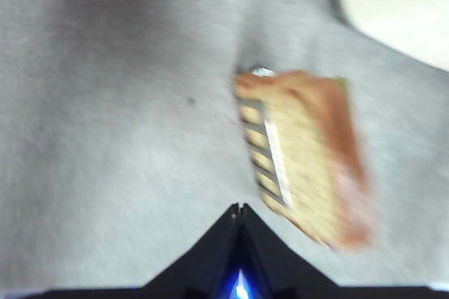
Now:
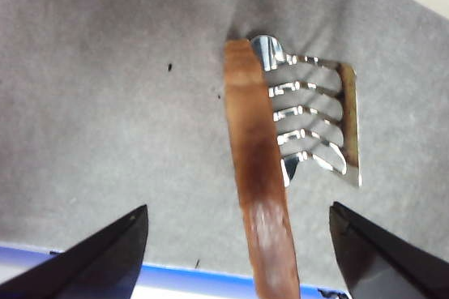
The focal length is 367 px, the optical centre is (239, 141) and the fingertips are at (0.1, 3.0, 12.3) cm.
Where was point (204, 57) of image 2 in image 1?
[217, 91]
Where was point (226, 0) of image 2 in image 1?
[230, 43]
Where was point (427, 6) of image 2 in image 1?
[373, 38]
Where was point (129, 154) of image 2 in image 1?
[161, 185]
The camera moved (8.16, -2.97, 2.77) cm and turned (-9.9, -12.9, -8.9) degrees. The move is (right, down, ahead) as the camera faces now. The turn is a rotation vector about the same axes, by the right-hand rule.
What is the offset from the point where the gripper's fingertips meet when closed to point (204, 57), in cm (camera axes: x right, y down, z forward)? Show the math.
Match in image 1: (217, 91)
Lens distortion: small
Corrected for the turn = (217, 91) rotated by (9.9, 12.9, 8.9) degrees = (315, 27)
Disparity in x = 315 - 204 = 111 px
Pixels from centre = 315 - 239 = 76 px
Depth = (focal length * move right - pixels from centre * move ahead) / disparity = (367 * 8.16 - 76 * 2.77) / 111 = (2994.72 - 210.52) / 111 = 2784.2 / 111 = 25.1 cm
Right of the camera = (x - centre x) * depth / focal length = (204 - 239) * 25.1 / 367 = -2.4 cm
Down from the camera = (y - centre y) * depth / focal length = (57 - 141) * 25.1 / 367 = -5.7 cm
From the fingertips = (right, down, depth) - fingertips = (-2.4, -5.7, 25.1) - (0.1, 3.0, 12.3) = (-2.5, -8.7, 12.8) cm
Between the fingers? no
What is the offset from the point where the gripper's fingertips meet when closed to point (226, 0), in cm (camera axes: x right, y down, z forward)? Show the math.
Match in image 1: (230, 43)
Lens distortion: small
Corrected for the turn = (230, 43) rotated by (9.9, 12.9, 8.9) degrees = (338, -26)
Disparity in x = 338 - 226 = 112 px
Pixels from centre = 338 - 239 = 99 px
Depth = (focal length * move right - pixels from centre * move ahead) / disparity = (367 * 8.16 - 99 * 2.77) / 112 = (2994.72 - 274.23) / 112 = 2720.49 / 112 = 24.3 cm
Right of the camera = (x - centre x) * depth / focal length = (226 - 239) * 24.3 / 367 = -0.9 cm
Down from the camera = (y - centre y) * depth / focal length = (0 - 141) * 24.3 / 367 = -9.3 cm
From the fingertips = (right, down, depth) - fingertips = (-0.9, -9.3, 24.3) - (0.1, 3.0, 12.3) = (-1.0, -12.3, 12.0) cm
Between the fingers? no
